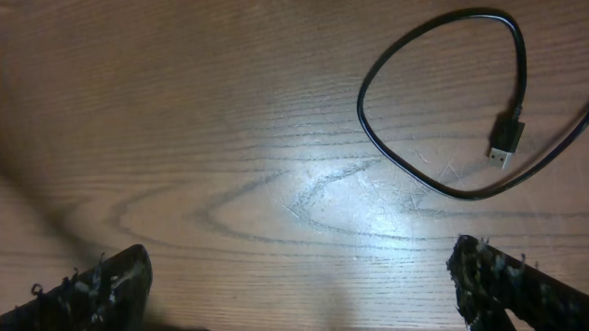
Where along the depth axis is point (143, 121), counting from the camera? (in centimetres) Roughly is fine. around 27 centimetres
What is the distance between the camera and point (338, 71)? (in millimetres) around 223 millimetres
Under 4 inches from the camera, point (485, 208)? no
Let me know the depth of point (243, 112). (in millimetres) around 250 millimetres
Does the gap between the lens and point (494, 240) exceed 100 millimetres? yes
